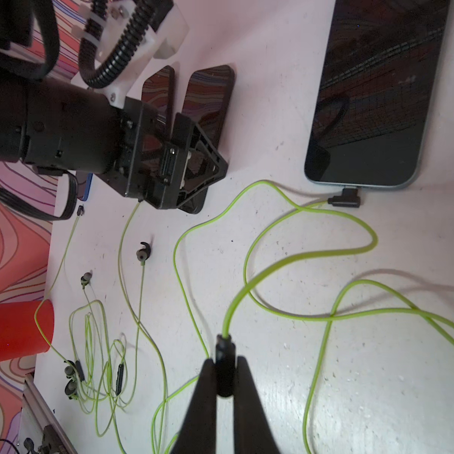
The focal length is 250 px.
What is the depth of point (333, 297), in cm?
17.8
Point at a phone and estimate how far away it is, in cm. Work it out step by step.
Pixel: (385, 35)
Edges: (320, 79), (430, 100)
Span in pixels = √((430 − 320)² + (100 − 79)²) = 112 px
Real span ≈ 7.4 cm
Depth = focal length × real span / span in pixels = 250 × 7.4 / 112 = 16.5 cm
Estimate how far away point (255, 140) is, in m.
0.239
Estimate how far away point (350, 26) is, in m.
0.185
